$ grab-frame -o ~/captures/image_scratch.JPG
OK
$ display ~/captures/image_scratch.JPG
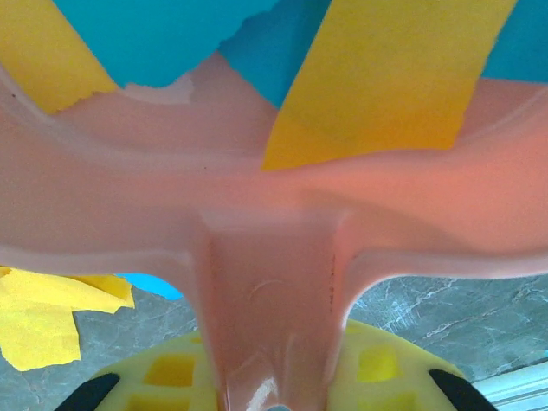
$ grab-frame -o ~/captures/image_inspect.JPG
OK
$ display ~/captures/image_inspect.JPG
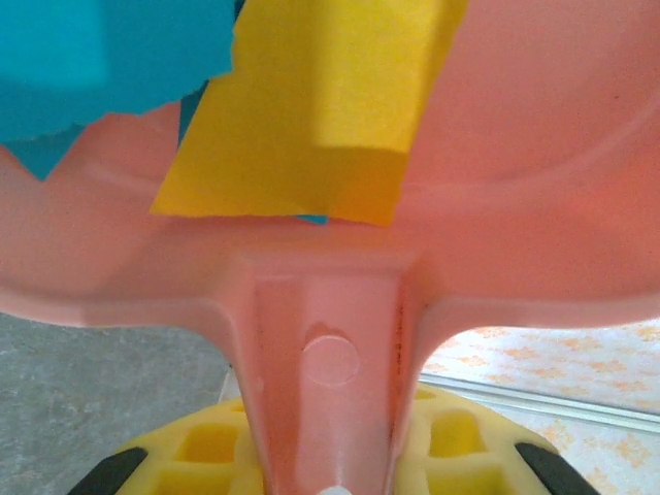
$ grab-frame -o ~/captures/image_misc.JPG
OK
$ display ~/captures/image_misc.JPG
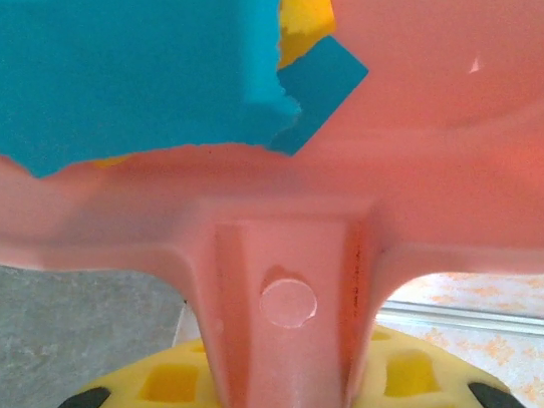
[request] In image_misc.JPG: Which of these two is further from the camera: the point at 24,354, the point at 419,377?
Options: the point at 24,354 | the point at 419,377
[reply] the point at 24,354
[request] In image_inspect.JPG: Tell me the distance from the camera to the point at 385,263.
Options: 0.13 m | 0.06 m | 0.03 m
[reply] 0.06 m
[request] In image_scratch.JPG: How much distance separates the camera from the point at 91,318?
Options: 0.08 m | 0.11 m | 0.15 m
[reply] 0.15 m
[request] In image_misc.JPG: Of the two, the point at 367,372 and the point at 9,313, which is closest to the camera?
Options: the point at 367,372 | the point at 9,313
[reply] the point at 367,372
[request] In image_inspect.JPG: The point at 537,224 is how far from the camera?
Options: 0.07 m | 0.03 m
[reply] 0.07 m
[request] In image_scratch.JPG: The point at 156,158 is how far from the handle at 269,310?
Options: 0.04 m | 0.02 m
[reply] 0.04 m
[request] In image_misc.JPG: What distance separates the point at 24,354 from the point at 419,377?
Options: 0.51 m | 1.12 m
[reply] 0.51 m
